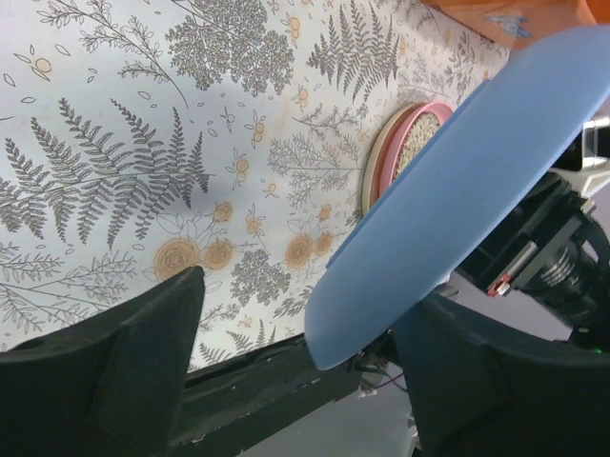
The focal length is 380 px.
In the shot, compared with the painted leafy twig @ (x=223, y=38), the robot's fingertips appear lower.
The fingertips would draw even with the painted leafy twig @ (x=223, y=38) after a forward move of 8.3 inches.
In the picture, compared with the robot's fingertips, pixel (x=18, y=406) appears lower.
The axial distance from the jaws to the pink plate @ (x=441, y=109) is 14.4 inches.
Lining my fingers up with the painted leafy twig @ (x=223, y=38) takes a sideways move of 2.2 inches to the left.
